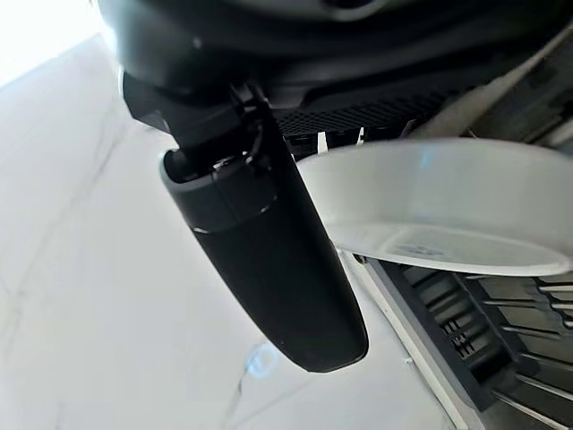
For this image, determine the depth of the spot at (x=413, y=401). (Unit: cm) 44.0 cm.
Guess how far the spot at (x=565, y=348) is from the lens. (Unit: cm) 21.6 cm.
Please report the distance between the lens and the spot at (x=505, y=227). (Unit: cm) 10.2 cm.
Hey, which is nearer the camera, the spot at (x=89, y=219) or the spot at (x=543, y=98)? The spot at (x=543, y=98).
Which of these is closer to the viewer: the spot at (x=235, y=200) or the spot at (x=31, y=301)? The spot at (x=235, y=200).
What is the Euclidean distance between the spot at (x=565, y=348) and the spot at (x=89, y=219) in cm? 71.0 cm.
